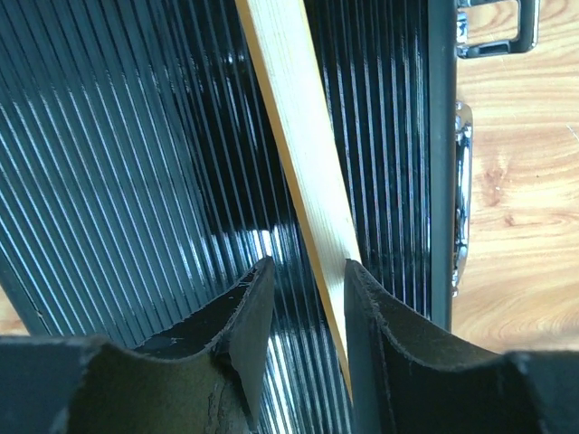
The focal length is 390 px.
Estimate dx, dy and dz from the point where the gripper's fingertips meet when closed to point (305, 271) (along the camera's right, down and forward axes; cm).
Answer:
(0.0, 0.6, 2.5)

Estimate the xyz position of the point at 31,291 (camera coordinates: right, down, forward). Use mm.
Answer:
(-112, 33, 175)

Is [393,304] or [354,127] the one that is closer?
[393,304]

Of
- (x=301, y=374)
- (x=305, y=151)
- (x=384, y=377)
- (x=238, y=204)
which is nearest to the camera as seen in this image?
(x=384, y=377)

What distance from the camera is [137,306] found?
0.590ft

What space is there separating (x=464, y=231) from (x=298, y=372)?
0.439ft

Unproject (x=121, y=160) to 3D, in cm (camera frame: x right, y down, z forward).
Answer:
(-6.4, -2.2, 15.3)

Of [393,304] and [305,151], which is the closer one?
[393,304]

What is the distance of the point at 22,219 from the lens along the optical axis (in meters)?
0.161

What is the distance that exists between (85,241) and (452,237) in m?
0.160

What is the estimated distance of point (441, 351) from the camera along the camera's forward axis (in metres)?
0.066

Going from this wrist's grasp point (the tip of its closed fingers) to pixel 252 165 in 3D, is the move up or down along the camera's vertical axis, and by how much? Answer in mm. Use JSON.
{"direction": "up", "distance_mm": 39}

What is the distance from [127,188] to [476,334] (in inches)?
10.25

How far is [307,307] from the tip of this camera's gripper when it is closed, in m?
0.041

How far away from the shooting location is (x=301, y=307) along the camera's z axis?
18.2 centimetres

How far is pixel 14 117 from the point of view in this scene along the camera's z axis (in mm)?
145

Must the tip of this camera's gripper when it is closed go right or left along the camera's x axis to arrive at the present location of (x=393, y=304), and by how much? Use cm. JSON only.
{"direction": "right", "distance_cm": 2.0}

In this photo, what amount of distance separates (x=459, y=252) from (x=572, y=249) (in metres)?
0.090

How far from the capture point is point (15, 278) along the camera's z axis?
17.2 cm

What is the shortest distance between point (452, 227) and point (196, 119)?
118 millimetres

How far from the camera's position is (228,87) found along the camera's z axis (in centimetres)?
14.1

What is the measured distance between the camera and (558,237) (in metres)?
0.254

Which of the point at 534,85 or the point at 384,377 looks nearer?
the point at 384,377

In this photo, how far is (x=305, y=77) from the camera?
125mm

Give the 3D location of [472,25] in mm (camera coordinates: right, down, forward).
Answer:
(95, -100, 198)

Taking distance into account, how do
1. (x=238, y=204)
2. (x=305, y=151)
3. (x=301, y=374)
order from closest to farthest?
(x=305, y=151) → (x=238, y=204) → (x=301, y=374)

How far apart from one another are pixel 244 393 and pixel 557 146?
241 millimetres
